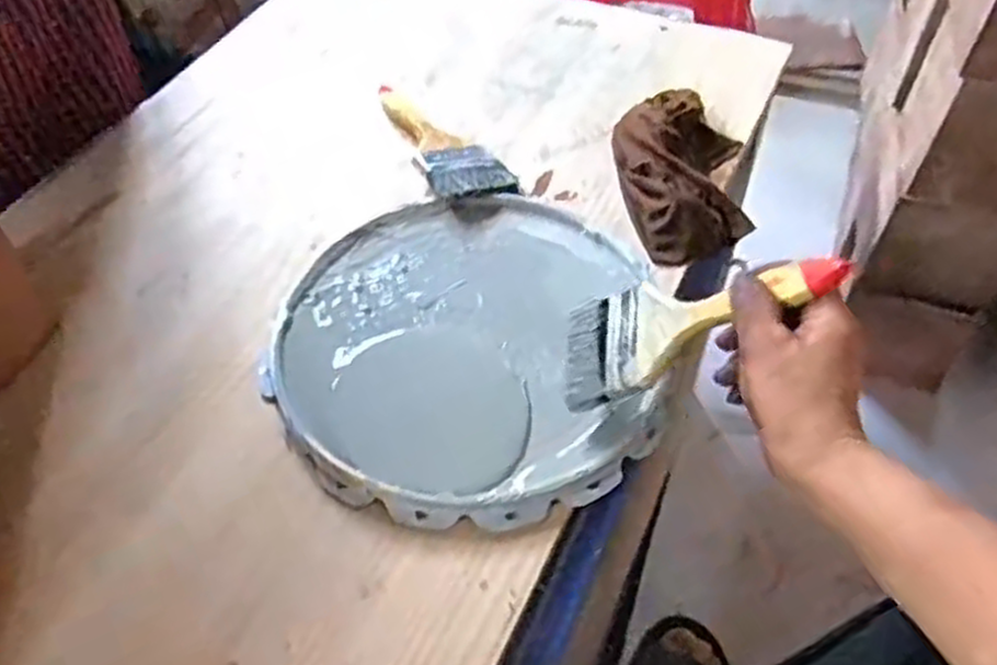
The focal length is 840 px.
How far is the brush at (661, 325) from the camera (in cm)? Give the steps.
Opposite edges: (565, 367), (851, 263)
Physical span parallel to the image plane ≈ 18.4 cm
Span in pixels = √((851 - 565)² + (367 - 263)²) = 304 px
Distance from the camera = focal length × physical span / span in pixels = 840 × 18.4 / 304 = 50.8 cm
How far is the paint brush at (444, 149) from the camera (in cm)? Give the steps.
Opposite edges: (378, 97), (520, 190)
Physical span parallel to the image plane ≈ 15.8 cm
Span in pixels = √((520 - 378)² + (190 - 97)²) = 170 px
Distance from the camera = focal length × physical span / span in pixels = 840 × 15.8 / 170 = 78.1 cm
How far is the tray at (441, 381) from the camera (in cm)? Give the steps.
Opposite edges: (258, 376), (670, 378)
Physical span parallel to the image plane ≈ 31.4 cm
Span in pixels = √((670 - 258)² + (378 - 376)²) = 412 px
Distance from the camera = focal length × physical span / span in pixels = 840 × 31.4 / 412 = 64.0 cm
